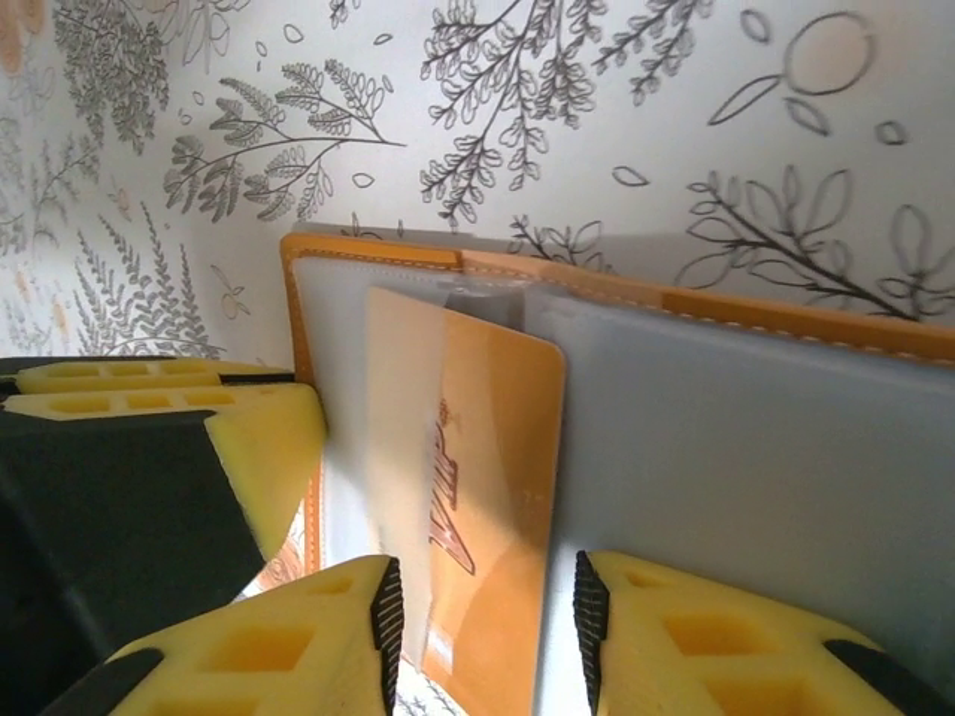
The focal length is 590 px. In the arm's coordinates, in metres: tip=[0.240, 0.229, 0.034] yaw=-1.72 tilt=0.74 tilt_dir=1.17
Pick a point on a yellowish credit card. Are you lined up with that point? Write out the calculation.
Yellowish credit card: at (500, 448)
Spot straight below the gripper: (513, 561)
Gap right in the picture ≈ -0.002 m
Gap up in the picture ≈ 0.020 m
Picture right, in the arm's axes = (cos(yaw), sin(yaw)) = (cos(-1.72), sin(-1.72)) = (-0.149, -0.989)
Picture up, in the arm's axes = (-sin(yaw), cos(yaw)) = (0.989, -0.149)
Move = gap right · picture right + gap up · picture up = -0.002 · (-0.149, -0.989) + 0.020 · (0.989, -0.149) = (0.020, -0.001) m
Target = tip + move = (0.240, 0.229) + (0.020, -0.001) = (0.260, 0.228) m
Length of the move = √(0.020² + (-0.001)²) = 0.02002 m
Lined up (within 0.02 m)? 0.02002 ≥ 0.02, so no
